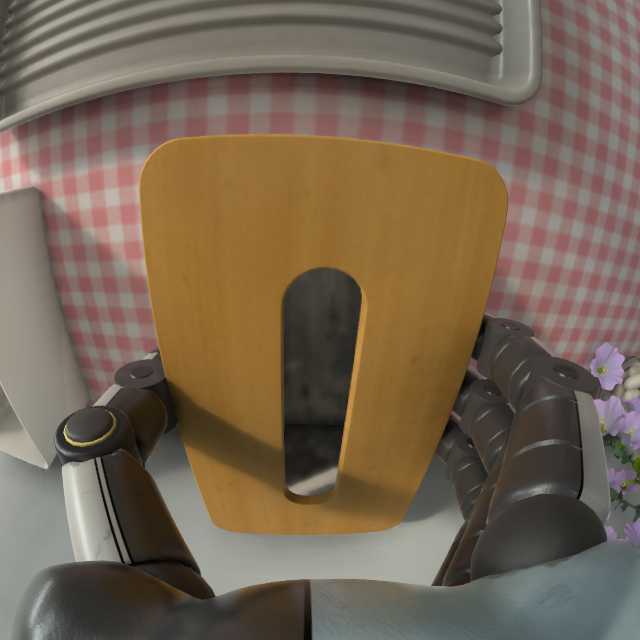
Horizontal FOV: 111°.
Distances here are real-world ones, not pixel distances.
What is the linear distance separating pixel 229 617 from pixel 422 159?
0.113 metres

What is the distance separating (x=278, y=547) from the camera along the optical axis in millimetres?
208

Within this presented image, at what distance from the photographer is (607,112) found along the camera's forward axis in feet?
0.482

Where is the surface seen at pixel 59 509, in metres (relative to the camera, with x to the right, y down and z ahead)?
(-0.232, 0.169, 0.193)

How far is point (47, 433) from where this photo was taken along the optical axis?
0.196m

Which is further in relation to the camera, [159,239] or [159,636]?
[159,239]

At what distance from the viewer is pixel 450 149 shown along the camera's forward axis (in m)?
0.175

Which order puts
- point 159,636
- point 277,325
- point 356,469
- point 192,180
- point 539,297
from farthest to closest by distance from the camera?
point 539,297 > point 356,469 > point 277,325 > point 192,180 > point 159,636

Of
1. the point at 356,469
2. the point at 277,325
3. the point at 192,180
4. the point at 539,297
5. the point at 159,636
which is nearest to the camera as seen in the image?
the point at 159,636

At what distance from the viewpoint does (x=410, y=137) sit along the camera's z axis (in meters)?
0.173

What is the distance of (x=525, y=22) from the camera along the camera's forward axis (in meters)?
0.110

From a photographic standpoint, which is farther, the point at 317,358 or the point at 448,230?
the point at 317,358

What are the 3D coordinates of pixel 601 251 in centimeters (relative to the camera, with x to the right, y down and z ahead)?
(23.7, -5.8, 20.1)

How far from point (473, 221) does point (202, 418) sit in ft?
0.438

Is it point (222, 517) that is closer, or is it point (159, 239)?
point (159, 239)

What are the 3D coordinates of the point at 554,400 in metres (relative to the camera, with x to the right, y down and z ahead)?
(0.058, 0.020, 0.065)

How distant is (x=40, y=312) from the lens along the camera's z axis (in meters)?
0.195

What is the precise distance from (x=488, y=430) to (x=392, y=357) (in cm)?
4.8

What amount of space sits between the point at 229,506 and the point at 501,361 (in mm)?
164

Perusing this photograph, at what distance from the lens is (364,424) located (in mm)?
140

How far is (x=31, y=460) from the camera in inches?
7.66

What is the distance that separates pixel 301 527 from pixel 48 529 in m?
0.227

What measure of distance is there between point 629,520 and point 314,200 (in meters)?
0.411
